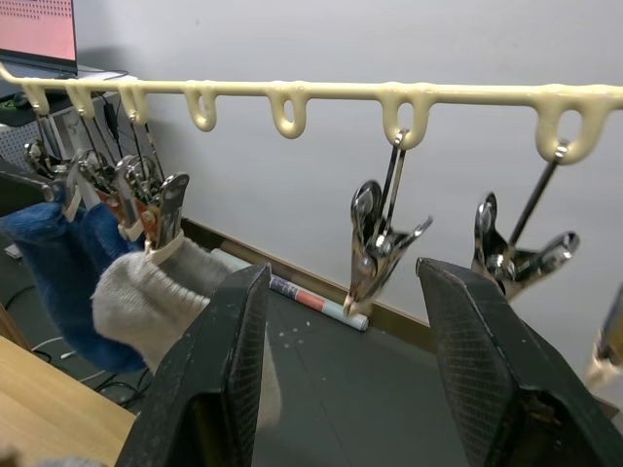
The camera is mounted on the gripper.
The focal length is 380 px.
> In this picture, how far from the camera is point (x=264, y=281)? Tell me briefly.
The depth of point (x=264, y=281) is 93 mm.
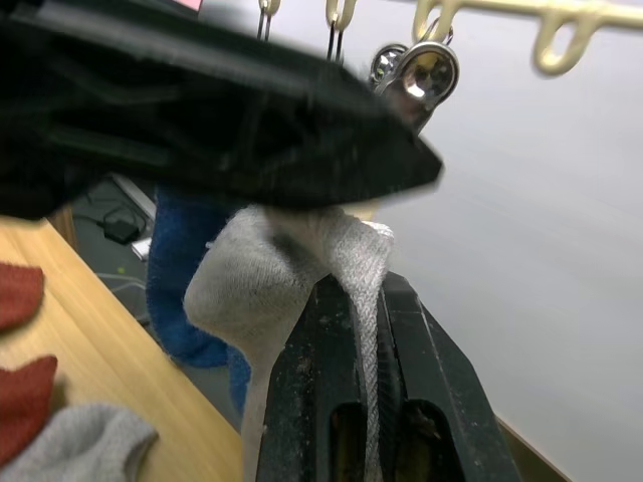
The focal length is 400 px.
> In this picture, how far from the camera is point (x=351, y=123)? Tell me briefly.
The depth of point (x=351, y=123) is 68 mm.
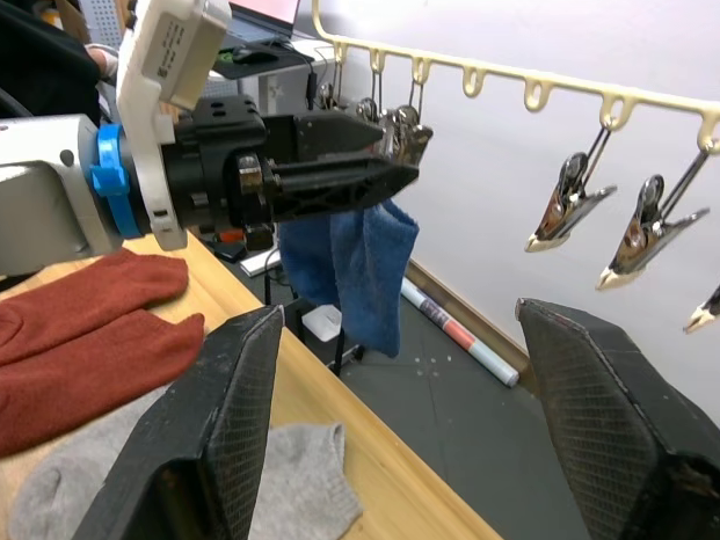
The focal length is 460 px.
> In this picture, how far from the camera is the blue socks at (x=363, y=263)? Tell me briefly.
The depth of the blue socks at (x=363, y=263) is 313 mm.
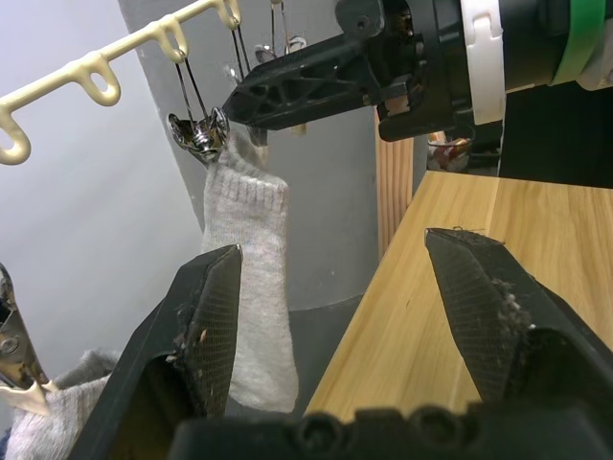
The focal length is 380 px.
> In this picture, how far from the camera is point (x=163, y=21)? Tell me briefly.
The depth of point (x=163, y=21) is 147 mm.
